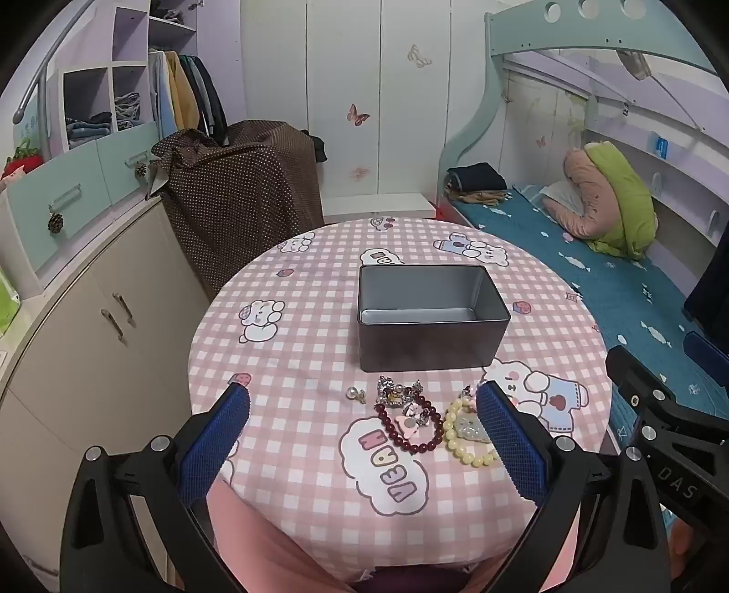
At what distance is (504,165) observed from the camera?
5.046 ft

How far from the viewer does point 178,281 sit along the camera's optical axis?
0.898 m

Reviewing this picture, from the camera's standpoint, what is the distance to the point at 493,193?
140.2cm

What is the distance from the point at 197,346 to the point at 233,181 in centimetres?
70.2

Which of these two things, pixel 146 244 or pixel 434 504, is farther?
pixel 146 244

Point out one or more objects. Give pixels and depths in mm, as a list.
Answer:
- round table [282, 345]: 314 mm

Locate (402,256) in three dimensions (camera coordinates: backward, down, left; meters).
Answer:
(-0.456, -0.081, -0.059)

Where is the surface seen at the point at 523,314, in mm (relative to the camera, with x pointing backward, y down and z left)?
(-341, 12, -213)

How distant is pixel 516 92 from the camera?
1.197m

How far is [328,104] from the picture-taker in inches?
49.59

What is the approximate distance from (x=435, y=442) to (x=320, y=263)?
322 millimetres

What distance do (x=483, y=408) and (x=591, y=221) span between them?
4.938 feet

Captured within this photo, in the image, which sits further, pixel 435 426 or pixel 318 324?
pixel 318 324

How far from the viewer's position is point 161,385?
2.340ft

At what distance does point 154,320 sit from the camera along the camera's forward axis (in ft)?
2.383

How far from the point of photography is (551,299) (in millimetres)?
363

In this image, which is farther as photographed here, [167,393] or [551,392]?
[167,393]

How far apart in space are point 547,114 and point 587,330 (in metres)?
1.864
